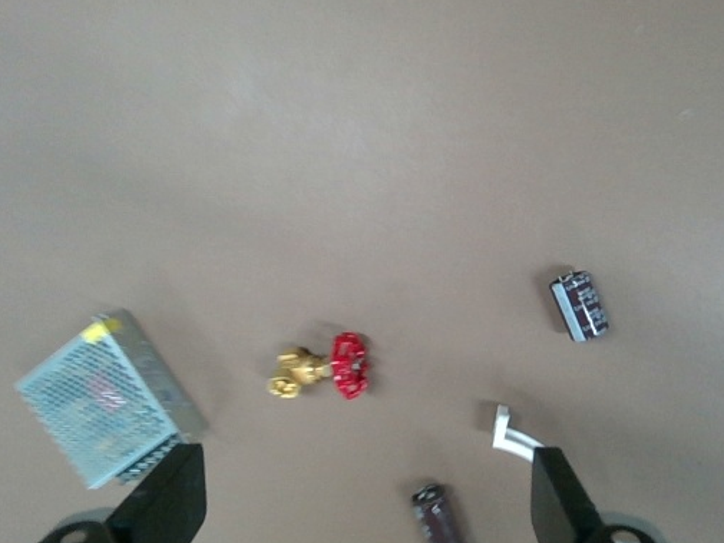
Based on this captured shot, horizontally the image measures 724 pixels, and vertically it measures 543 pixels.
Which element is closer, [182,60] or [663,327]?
[663,327]

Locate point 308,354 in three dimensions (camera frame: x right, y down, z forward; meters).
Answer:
(-0.043, 0.068, 0.462)

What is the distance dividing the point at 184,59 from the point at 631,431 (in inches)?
18.43

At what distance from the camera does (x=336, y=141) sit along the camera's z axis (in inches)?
17.48

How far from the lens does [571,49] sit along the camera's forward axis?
0.400 meters

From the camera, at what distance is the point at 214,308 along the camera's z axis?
0.482 meters

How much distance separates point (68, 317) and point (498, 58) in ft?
1.404

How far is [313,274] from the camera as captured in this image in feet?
1.512

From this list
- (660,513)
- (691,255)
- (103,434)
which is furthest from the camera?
(103,434)

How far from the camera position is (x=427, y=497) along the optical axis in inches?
17.46

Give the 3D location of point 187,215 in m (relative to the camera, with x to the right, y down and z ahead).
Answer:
(-0.146, -0.047, 0.477)

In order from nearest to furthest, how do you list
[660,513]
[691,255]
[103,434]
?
[691,255] < [660,513] < [103,434]

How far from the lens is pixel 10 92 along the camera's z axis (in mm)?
497

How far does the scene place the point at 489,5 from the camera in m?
0.409

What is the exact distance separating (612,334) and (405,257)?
17.3 cm

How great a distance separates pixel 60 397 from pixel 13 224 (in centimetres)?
16.0

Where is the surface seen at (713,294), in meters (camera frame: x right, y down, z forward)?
(0.265, 0.017, 0.399)

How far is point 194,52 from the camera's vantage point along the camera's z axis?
1.508 feet

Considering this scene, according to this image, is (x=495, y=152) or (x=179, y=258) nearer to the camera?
(x=495, y=152)

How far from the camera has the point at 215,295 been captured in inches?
18.92

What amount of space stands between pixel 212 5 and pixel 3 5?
0.187m

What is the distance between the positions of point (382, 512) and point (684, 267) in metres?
0.315

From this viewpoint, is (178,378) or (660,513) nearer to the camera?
(660,513)
